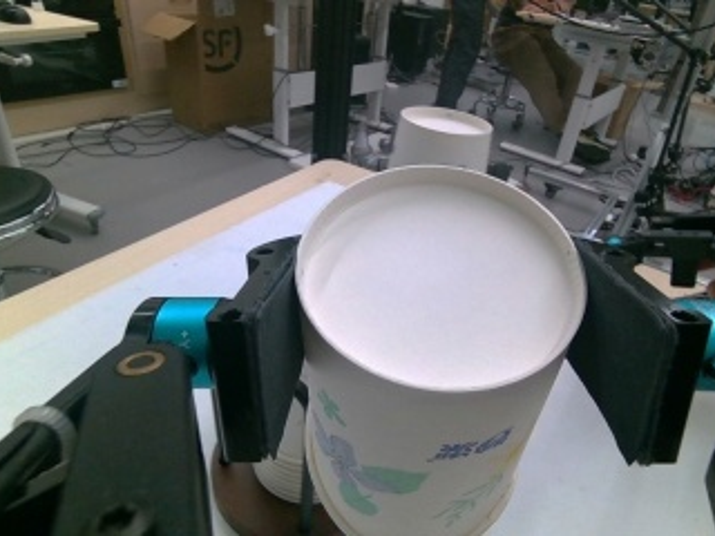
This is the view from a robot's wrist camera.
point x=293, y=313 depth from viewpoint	9.1 cm
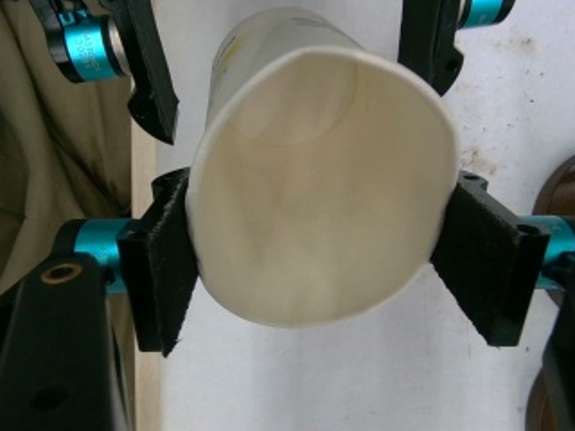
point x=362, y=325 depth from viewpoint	20.8 cm
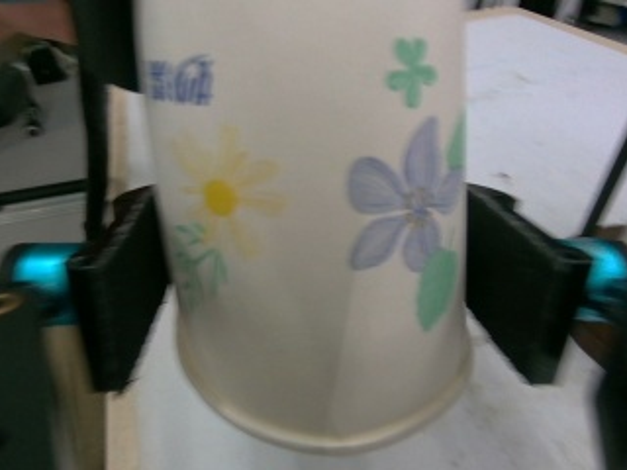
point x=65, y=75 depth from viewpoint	222.7 cm
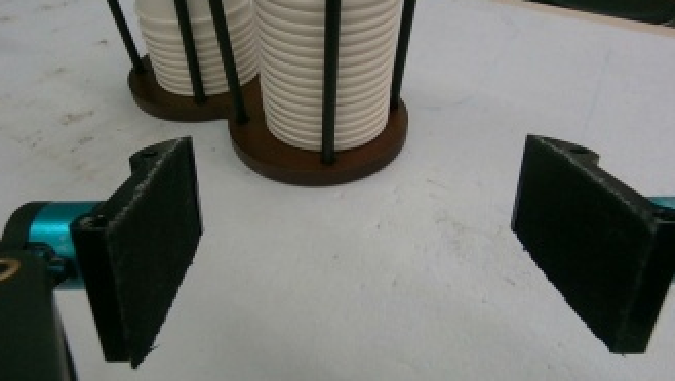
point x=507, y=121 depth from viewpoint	27.8 cm
